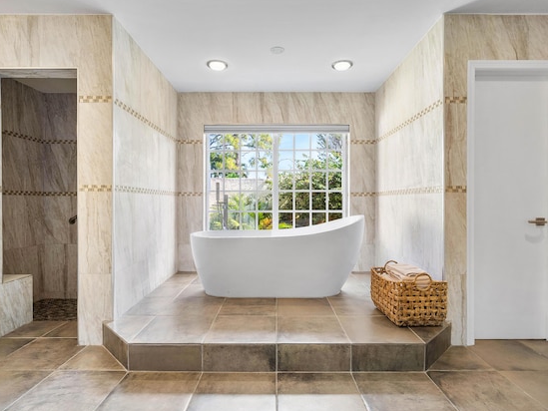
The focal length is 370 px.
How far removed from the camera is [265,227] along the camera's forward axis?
4639mm

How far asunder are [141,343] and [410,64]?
3070mm

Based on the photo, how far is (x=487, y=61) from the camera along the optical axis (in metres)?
2.64

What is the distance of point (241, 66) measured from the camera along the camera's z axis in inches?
142

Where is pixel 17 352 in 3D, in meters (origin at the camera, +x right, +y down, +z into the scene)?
(-1.75, 1.00, 2.49)

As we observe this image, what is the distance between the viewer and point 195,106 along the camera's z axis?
4.46 meters

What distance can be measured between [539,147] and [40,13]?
12.1 ft

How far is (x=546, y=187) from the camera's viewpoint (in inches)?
106

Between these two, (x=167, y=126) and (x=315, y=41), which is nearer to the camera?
(x=315, y=41)

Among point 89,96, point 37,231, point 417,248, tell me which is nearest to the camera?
point 89,96

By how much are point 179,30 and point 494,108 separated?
2420 millimetres

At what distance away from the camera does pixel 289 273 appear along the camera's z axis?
3.22m

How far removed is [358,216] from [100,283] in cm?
227

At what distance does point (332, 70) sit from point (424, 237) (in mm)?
1869

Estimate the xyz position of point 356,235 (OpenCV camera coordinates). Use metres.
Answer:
(0.73, 0.27, 3.26)

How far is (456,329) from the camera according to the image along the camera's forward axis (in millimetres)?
2638

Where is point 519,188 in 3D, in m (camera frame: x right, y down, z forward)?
(1.78, -0.13, 2.71)

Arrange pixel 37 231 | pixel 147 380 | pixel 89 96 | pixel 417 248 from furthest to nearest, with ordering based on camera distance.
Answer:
pixel 37 231, pixel 417 248, pixel 89 96, pixel 147 380

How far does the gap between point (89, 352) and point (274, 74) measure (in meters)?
2.98

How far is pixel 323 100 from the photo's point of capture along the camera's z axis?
446 cm

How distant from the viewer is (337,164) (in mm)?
4658
